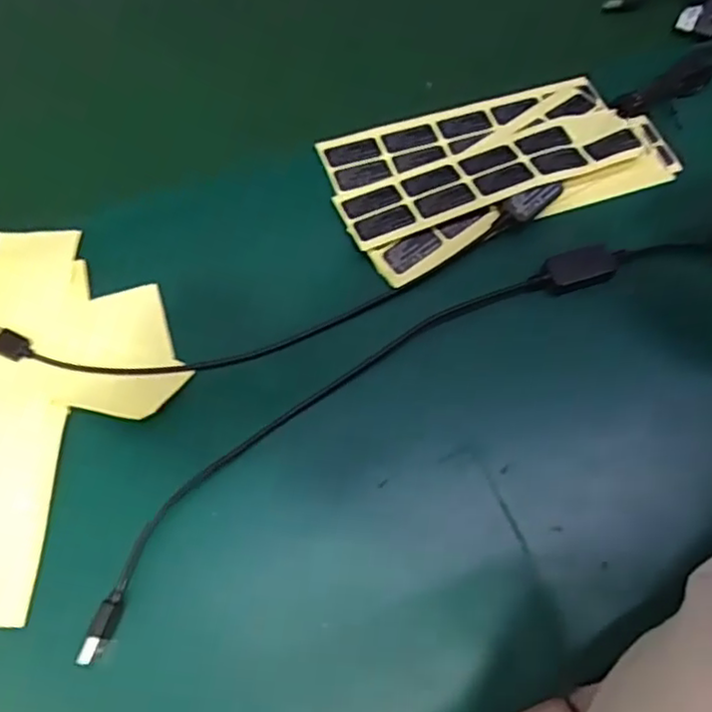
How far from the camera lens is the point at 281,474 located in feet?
1.19

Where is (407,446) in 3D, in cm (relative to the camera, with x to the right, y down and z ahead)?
(2.8, 4.9, 37.7)

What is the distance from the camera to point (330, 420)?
378mm

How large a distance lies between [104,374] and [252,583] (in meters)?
0.14

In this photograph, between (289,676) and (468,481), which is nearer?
(289,676)

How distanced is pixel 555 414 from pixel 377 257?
14.0cm

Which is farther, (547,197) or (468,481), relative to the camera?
(547,197)

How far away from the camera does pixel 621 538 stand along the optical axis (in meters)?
0.36

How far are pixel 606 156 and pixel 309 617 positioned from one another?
336 millimetres

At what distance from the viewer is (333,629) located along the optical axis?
1.105 ft

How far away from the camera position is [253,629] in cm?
33.2

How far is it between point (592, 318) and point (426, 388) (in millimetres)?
113

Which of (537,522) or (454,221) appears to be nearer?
(537,522)

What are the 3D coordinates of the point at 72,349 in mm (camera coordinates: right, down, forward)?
(-159, -4, 386)

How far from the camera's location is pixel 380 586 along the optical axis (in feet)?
1.14

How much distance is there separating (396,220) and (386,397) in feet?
0.37

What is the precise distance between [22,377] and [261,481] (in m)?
0.14

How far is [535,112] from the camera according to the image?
18.77 inches

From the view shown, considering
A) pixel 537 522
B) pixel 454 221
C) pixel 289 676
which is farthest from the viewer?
pixel 454 221

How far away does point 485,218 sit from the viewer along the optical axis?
430 mm

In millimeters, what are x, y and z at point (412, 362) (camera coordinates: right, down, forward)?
(32, 4, 398)

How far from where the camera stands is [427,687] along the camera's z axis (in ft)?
1.07

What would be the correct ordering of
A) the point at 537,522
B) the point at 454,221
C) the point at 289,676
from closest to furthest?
the point at 289,676 < the point at 537,522 < the point at 454,221
